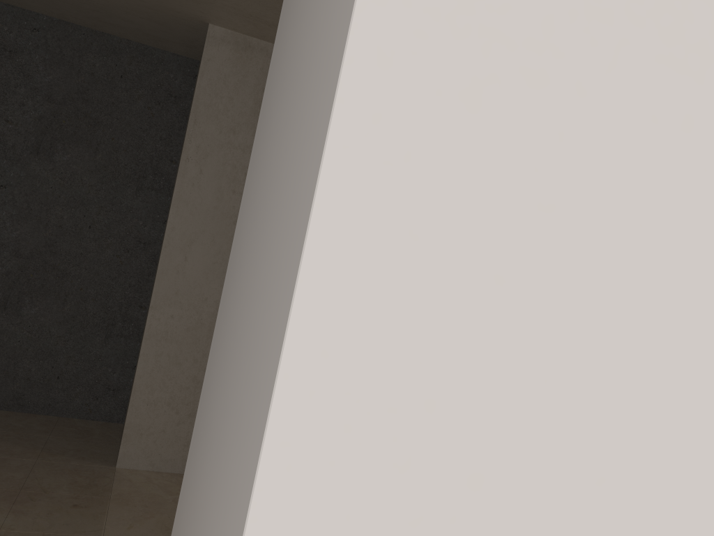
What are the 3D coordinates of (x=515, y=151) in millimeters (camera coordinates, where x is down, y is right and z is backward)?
(-125, 170, -664)

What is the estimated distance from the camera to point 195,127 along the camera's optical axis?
11.2 feet

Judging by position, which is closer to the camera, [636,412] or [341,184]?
[341,184]

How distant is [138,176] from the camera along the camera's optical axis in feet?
13.4

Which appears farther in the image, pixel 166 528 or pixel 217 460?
pixel 166 528

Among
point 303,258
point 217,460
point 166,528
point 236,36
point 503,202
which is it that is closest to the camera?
point 303,258

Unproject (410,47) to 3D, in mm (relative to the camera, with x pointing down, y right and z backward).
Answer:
(-221, 54, -620)

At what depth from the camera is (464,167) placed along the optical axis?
0.65 metres

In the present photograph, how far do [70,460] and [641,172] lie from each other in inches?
136

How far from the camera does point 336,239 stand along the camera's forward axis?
61 cm

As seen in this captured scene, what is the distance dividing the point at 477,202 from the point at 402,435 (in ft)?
0.84

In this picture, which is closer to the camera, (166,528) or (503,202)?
(503,202)

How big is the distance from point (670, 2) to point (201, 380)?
321cm

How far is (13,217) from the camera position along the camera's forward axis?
153 inches

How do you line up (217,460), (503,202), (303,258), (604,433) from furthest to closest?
(217,460) > (604,433) > (503,202) > (303,258)

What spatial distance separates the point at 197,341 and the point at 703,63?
123 inches

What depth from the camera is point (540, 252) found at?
680 millimetres

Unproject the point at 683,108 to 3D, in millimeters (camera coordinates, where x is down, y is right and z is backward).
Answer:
(-188, 385, -728)

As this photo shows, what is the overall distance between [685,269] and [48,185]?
400 centimetres

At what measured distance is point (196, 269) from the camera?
3.47 metres

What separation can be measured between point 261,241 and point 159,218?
3530 mm

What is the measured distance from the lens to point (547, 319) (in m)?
0.69

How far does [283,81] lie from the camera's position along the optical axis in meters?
0.95
